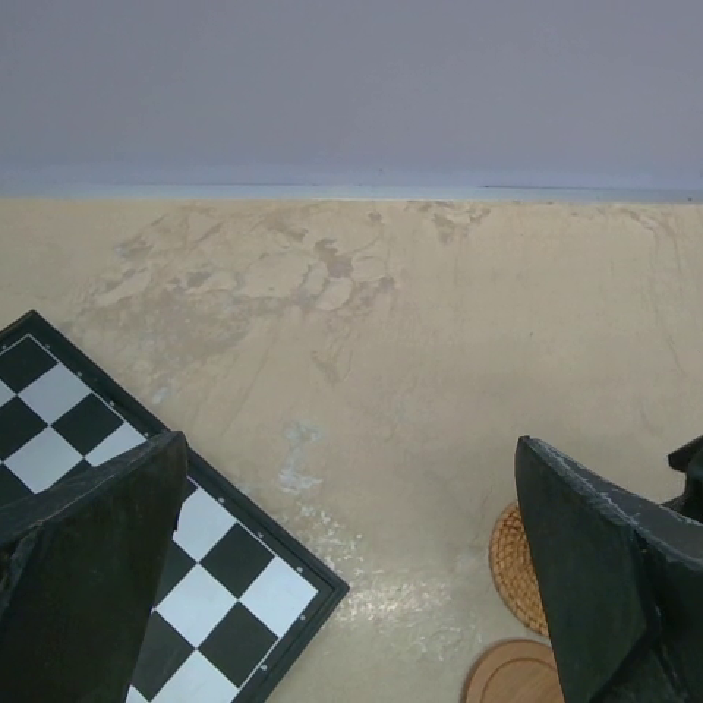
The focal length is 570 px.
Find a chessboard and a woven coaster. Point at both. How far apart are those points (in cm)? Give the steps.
Chessboard: at (22, 416), depth ≈ 39.2 cm
Woven coaster: at (510, 557), depth ≈ 41.7 cm
Difference in the image plane ≈ 35.9 cm
Depth difference = 41.7 - 39.2 = 2.5 cm
Total distance = √(difference in the image plane² + depth difference²) = √(35.9² + 2.5²) = 36.0 cm
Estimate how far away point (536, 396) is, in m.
0.49
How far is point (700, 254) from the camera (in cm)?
62.0
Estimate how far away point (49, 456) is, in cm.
38.2
